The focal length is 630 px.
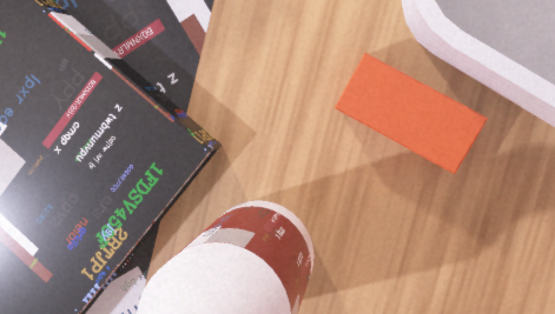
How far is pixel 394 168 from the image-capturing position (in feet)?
1.034

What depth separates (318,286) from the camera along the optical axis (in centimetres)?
32.9

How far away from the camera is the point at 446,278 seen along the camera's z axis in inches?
12.52

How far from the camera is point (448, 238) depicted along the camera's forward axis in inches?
12.42

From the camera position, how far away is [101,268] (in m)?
0.323

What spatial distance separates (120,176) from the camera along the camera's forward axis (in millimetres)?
315

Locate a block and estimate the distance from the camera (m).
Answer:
(410, 113), 0.287 m

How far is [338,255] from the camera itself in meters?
0.325

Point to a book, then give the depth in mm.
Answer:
(33, 100), 318 mm

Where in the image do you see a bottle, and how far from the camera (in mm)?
(224, 304), 214 mm

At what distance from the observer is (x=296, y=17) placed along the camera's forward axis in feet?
1.028
